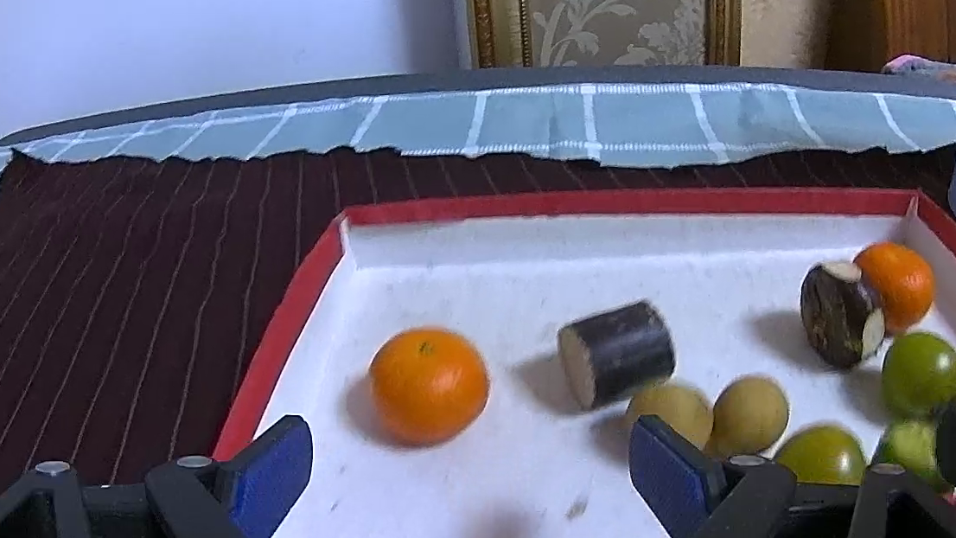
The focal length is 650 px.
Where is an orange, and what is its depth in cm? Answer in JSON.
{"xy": [429, 386], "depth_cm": 21.7}
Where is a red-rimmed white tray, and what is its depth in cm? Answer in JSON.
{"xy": [284, 341], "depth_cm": 24.4}
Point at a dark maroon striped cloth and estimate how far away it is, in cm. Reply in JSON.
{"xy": [47, 302], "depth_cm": 33.5}
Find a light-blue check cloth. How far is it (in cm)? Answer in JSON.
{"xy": [565, 120], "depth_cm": 48.9}
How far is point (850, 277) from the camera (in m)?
0.227
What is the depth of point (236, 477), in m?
0.105
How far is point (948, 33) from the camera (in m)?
0.849
